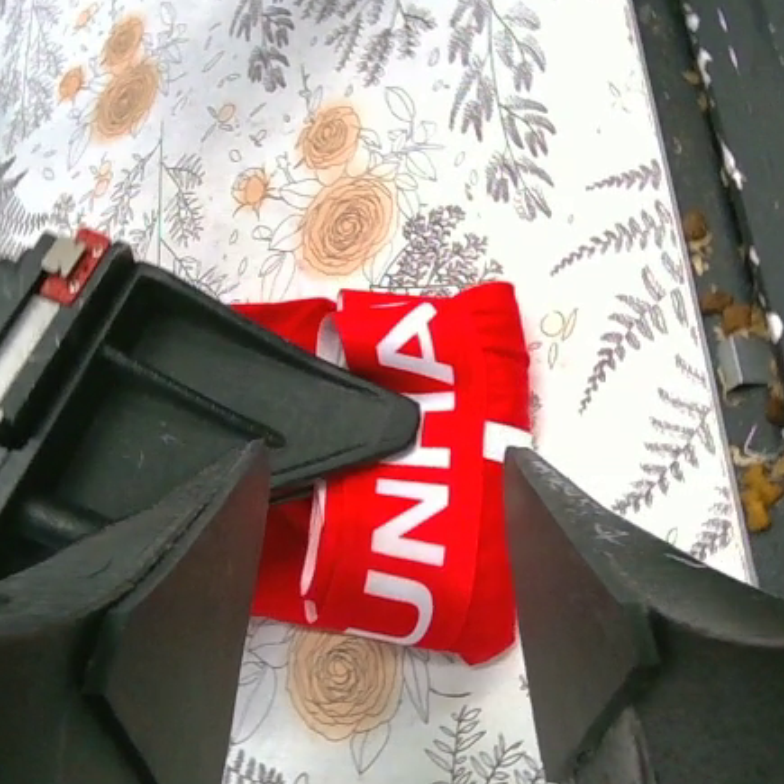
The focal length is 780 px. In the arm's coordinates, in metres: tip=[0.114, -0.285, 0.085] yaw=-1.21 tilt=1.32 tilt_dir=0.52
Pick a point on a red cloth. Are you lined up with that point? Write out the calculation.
Red cloth: at (402, 575)
Going straight down, the gripper lands at: (484, 512)
Offset right in the image ≈ -0.021 m
Offset up in the image ≈ -0.015 m
Image right, in the arm's axes = (cos(yaw), sin(yaw)) = (cos(-1.21), sin(-1.21)) = (0.353, -0.936)
Image up, in the arm's axes = (-sin(yaw), cos(yaw)) = (0.936, 0.353)
Move = offset right × image right + offset up × image up = -0.021 × (0.353, -0.936) + (-0.015) × (0.936, 0.353) = (-0.021, 0.014) m
Target = tip + move = (0.114, -0.285) + (-0.021, 0.014) = (0.093, -0.271) m
Length of the move = √((-0.021)² + 0.014²) = 0.025 m
Lined up (within 0.02 m)? 0.025 ≥ 0.02, so no
